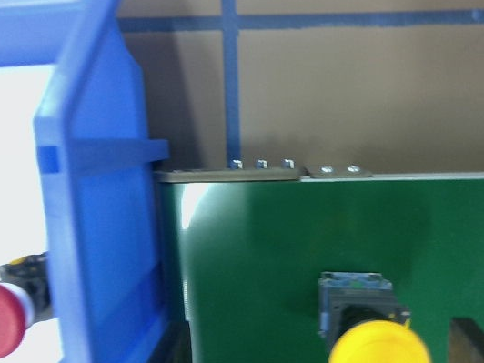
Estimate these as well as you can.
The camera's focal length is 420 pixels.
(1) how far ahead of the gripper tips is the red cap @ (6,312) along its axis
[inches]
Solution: The remaining forward travel before the fingers are even with the red cap @ (6,312) is 1.3 in.
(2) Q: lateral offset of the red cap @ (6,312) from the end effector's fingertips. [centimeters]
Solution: Measured left/right from the fingertips, the red cap @ (6,312) sits 14.1 cm left.
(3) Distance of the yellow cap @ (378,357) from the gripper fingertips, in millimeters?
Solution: Right now, the yellow cap @ (378,357) is 31 mm from the gripper tips.
